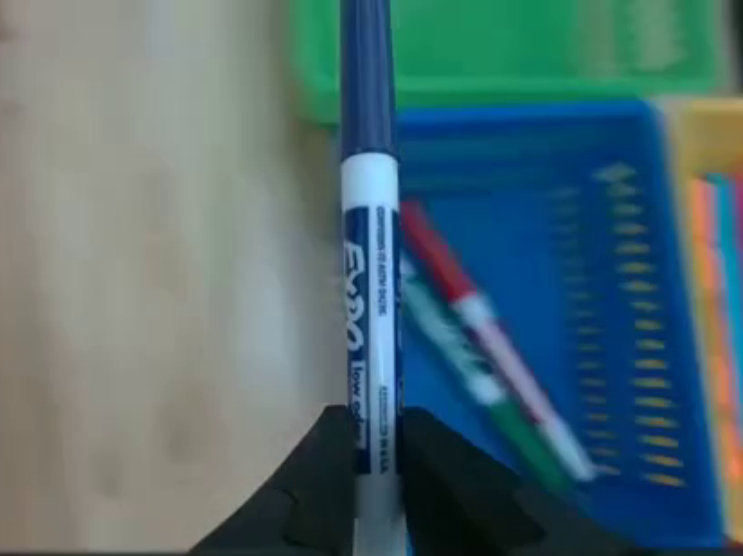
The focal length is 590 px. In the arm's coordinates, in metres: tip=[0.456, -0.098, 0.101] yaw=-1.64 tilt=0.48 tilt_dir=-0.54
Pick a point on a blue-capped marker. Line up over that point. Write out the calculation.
Blue-capped marker: at (366, 286)
Where the gripper would land: (279, 396)
Offset right in the picture ≈ -0.004 m
Offset up in the picture ≈ 0.025 m
Picture right, in the arm's axes = (cos(yaw), sin(yaw)) = (cos(-1.64), sin(-1.64)) = (-0.069, -0.998)
Picture up, in the arm's axes = (-sin(yaw), cos(yaw)) = (0.998, -0.069)
Move = offset right · picture right + offset up · picture up = -0.004 · (-0.069, -0.998) + 0.025 · (0.998, -0.069) = (0.025, 0.002) m
New position = tip + move = (0.456, -0.098) + (0.025, 0.002) = (0.481, -0.096) m
Length of the move = √(0.025² + 0.002²) = 0.025 m
Lined up to begin with (within 0.02 m)? 0.025 ≥ 0.02, so no
